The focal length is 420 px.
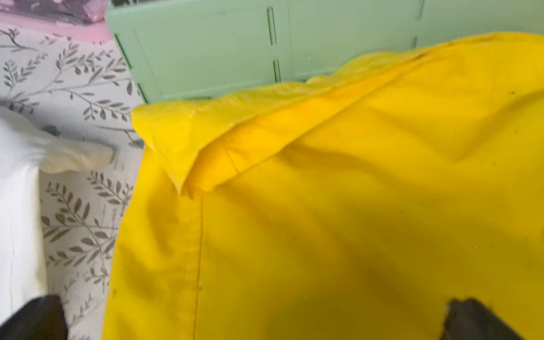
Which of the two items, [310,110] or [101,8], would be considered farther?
[101,8]

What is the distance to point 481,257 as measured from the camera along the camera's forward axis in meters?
0.21

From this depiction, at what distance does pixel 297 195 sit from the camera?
8.89 inches

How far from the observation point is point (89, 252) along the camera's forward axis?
0.760ft

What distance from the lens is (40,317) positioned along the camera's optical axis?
92 mm

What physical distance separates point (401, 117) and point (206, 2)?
0.12m

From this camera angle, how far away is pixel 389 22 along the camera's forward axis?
8.52 inches

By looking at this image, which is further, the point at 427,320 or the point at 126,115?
the point at 126,115

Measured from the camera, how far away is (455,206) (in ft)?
0.71

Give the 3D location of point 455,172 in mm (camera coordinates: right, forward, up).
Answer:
(96, 226, 1)

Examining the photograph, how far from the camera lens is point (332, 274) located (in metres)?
0.21

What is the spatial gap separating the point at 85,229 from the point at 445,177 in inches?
7.75

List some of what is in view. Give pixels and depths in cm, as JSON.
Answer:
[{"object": "yellow shorts", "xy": [389, 200], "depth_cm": 22.2}, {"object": "green file organiser", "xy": [389, 15], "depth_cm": 21.2}]

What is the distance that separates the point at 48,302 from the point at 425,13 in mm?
204

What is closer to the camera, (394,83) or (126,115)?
(394,83)

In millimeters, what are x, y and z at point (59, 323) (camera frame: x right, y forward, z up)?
(-49, 101, -31)

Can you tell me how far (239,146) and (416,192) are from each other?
94 millimetres

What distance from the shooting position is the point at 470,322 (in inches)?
3.80
